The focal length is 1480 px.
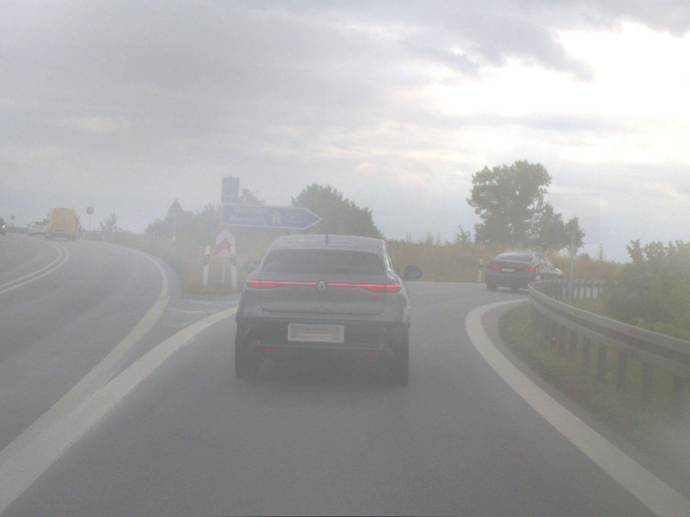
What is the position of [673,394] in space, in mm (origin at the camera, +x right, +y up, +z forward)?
(3434, -1417, 15525)

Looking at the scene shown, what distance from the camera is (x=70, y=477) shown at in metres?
8.86

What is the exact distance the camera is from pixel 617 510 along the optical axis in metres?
8.46

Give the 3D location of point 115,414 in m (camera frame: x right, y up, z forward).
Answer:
(-1.84, -1.24, 11.80)

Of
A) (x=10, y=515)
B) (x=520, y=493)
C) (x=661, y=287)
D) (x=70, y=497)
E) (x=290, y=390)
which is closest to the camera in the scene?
(x=10, y=515)

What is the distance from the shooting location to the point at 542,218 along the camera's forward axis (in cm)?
3637

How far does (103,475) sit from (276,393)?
487cm

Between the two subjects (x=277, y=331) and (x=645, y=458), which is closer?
(x=645, y=458)

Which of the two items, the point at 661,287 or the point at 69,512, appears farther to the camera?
the point at 661,287

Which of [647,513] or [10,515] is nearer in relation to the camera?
[10,515]

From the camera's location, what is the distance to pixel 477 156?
36586 millimetres

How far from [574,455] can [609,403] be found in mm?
3983

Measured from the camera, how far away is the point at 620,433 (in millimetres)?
11611

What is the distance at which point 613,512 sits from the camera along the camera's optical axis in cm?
823

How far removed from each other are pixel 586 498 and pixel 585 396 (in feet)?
20.6

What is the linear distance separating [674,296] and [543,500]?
88.8 ft

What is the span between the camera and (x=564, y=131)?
36.2m

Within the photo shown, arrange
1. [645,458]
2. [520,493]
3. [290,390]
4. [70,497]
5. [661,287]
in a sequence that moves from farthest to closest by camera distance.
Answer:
[661,287]
[290,390]
[645,458]
[520,493]
[70,497]

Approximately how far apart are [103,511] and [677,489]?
363 centimetres

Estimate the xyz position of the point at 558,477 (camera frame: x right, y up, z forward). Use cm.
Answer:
(138, -141, 959)

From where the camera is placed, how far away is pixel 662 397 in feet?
45.7

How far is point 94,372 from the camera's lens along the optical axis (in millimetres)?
15204

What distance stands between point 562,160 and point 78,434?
26.8 meters
